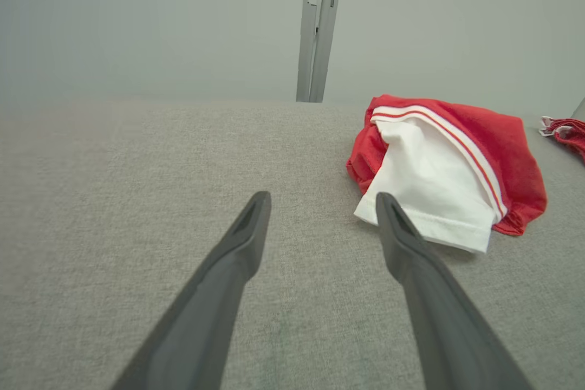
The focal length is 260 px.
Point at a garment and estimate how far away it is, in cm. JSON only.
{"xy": [441, 153], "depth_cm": 21.5}
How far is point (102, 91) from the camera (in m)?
0.610
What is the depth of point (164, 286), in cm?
16.5
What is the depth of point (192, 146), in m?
0.276
